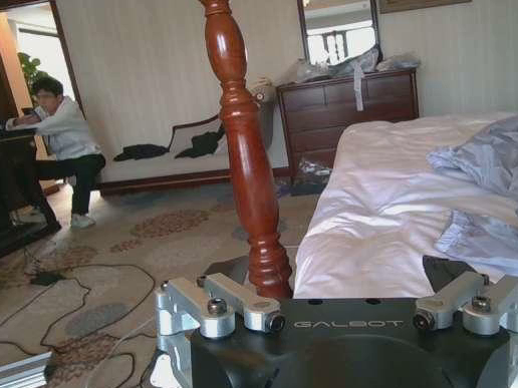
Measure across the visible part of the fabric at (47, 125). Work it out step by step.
True span ≈ 46.6 cm
Edge pixels: (39, 106), (63, 160)
Span in pixels = sqrt((63 - 39)^2 + (160 - 106)^2) = 59 px
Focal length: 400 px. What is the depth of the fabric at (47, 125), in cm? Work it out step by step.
Depth = focal length * true span / span in pixels = 400 * 46.6 / 59 = 315.9 cm
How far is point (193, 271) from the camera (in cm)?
207.1
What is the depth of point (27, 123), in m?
3.01
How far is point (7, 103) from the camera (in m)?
4.09
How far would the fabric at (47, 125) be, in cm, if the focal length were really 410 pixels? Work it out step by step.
Depth = focal length * true span / span in pixels = 410 * 46.6 / 59 = 323.8 cm
